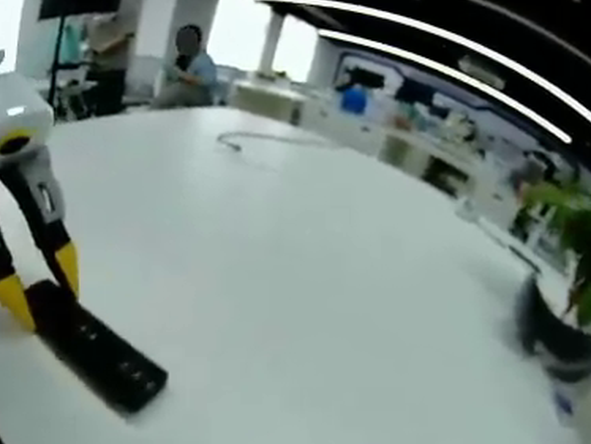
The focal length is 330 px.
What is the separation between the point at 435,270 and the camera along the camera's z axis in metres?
0.48

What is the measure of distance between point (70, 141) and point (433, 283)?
74.7 centimetres

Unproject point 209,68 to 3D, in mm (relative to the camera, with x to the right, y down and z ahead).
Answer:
(-643, -1296, 2490)

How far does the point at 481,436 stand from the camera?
219mm

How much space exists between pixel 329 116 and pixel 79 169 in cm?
260.1

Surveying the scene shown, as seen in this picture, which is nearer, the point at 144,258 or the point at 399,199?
the point at 144,258

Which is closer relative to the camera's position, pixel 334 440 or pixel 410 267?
pixel 334 440

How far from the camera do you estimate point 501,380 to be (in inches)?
11.68

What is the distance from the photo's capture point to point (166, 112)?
1.01 metres

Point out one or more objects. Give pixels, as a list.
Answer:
- thin cable (261, 139)

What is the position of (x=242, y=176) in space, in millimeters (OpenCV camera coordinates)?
(-91, -83, 585)

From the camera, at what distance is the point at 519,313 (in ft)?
1.22

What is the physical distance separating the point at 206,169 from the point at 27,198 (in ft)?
1.24

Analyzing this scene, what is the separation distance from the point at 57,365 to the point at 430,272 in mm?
467

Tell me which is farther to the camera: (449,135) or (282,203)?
(449,135)

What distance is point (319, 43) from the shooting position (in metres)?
5.62

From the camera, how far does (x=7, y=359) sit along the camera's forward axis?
0.521 ft

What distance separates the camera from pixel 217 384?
204 millimetres
